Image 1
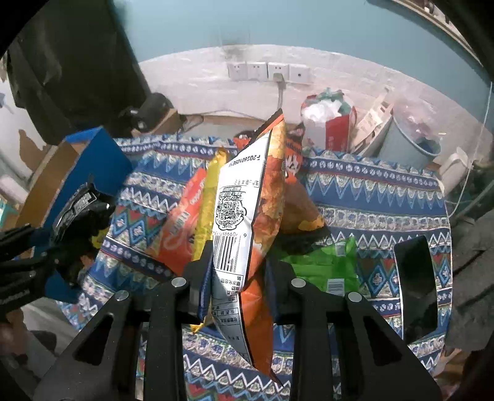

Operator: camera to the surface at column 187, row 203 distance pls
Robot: I'd say 0.249 m.
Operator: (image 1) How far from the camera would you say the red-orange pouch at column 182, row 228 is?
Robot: It's about 0.235 m away.
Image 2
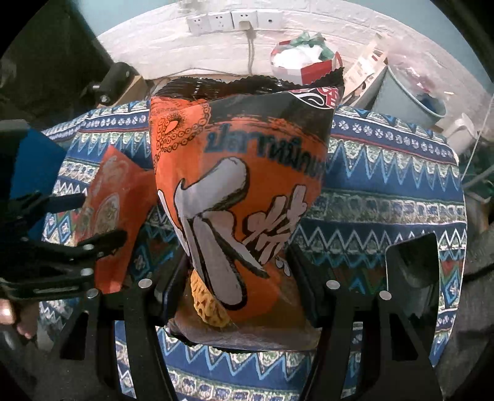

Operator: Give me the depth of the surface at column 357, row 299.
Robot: Close to 0.064 m.
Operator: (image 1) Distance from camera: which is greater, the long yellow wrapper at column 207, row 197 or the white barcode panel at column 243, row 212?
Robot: The more distant is the long yellow wrapper.
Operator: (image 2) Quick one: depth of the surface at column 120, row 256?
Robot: It's roughly 0.159 m from the lens.
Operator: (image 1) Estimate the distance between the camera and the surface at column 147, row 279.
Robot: Roughly 0.230 m from the viewpoint.
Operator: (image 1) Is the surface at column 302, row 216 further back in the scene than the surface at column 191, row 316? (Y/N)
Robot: Y
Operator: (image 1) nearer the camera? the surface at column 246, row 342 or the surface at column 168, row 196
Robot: The surface at column 246, row 342 sits closer.
